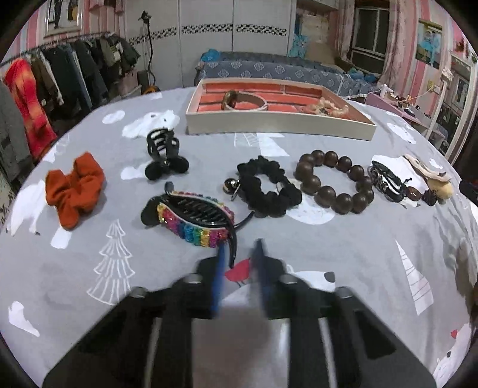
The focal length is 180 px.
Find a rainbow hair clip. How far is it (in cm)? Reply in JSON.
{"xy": [191, 216], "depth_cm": 13.0}
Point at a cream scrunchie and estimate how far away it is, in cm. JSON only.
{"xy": [329, 107], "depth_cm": 30.1}
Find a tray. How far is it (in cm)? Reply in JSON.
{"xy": [277, 124], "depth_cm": 24.7}
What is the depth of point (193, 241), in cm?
13.3
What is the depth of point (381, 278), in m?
0.11
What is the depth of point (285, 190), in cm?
16.2
